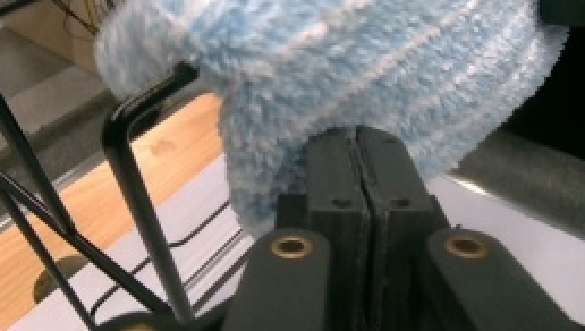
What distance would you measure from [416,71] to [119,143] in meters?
0.074

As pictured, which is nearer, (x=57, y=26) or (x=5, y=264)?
(x=5, y=264)

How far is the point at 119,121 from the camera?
3.13 inches

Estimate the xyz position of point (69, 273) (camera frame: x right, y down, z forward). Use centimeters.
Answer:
(-17.0, 8.2, 38.0)

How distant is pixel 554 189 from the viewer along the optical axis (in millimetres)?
1262

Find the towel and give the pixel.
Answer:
[363, 14]

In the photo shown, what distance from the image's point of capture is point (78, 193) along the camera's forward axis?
44.1cm

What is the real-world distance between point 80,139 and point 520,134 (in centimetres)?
121.9

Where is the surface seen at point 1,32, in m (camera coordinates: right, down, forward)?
(-1.077, -0.491, 1.800)

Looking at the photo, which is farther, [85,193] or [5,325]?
[85,193]

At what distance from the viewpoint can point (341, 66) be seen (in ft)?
0.335

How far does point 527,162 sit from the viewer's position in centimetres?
133.7

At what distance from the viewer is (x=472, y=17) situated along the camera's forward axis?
135mm

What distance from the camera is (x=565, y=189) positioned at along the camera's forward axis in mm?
1260

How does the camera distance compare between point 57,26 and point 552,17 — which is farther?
point 57,26

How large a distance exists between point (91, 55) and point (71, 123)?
0.811 feet

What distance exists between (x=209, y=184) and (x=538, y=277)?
0.265 metres

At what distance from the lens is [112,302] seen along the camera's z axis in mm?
346
